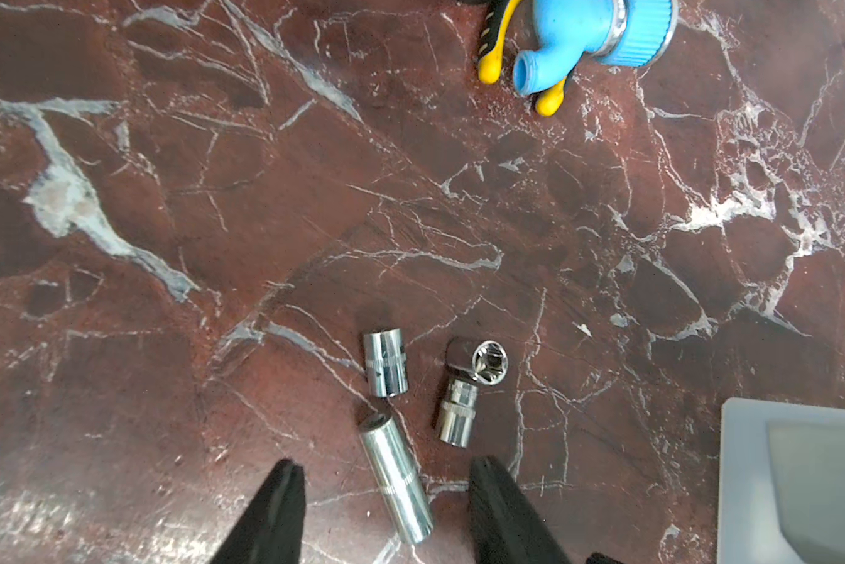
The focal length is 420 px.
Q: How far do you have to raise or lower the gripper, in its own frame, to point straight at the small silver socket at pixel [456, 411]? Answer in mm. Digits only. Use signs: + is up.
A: -63
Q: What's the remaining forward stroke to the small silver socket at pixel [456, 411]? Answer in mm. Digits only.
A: 73
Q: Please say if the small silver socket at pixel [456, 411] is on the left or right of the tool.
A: right
